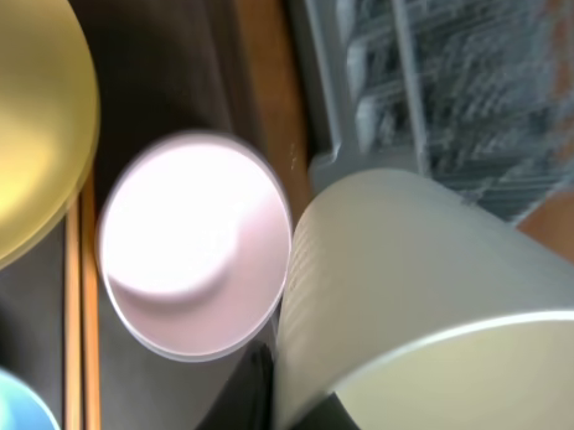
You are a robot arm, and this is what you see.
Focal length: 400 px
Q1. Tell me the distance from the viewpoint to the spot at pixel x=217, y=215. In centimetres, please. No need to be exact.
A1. 27 cm.

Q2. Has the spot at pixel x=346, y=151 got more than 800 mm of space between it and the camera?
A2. Nope.

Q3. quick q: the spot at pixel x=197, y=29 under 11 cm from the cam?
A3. Nope.

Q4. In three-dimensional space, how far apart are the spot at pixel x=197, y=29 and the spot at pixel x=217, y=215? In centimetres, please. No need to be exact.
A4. 13 cm.

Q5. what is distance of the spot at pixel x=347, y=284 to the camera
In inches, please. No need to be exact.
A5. 3 in.

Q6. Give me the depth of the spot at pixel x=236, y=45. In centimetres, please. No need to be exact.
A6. 29 cm.

